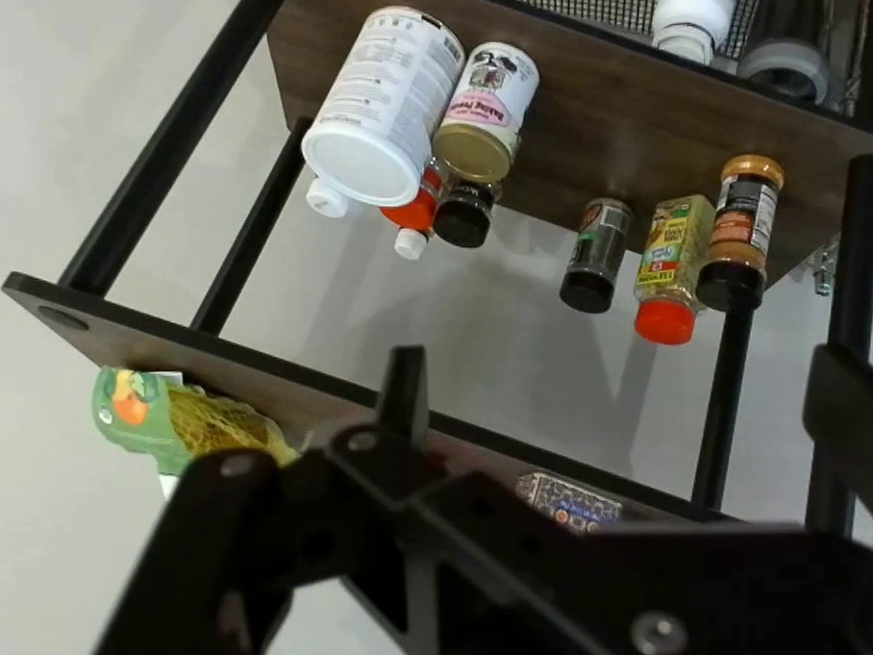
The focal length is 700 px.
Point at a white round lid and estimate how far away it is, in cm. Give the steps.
Pixel: (355, 158)
Edge pixels: (303, 151), (419, 178)
Apparent span = √((419 - 303)² + (178 - 151)²) = 119 px
Physical span ≈ 10.3 cm
Depth = focal length · physical span / apparent span = 700 · 10.3 / 119 = 60.6 cm
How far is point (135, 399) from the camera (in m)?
0.519
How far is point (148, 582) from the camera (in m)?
0.085
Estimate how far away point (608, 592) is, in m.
0.074
